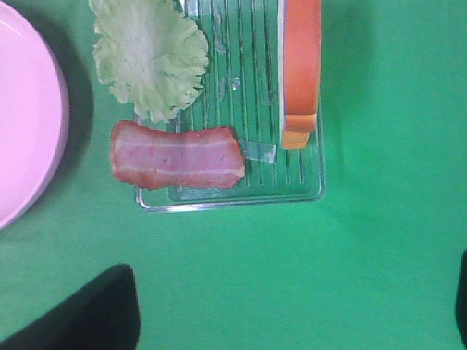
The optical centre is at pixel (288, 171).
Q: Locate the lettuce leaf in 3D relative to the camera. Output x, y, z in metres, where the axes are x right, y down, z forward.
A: [-0.103, -0.092, 0.349]
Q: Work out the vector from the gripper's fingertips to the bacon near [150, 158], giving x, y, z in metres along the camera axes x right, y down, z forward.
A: [-0.101, -0.040, 0.217]
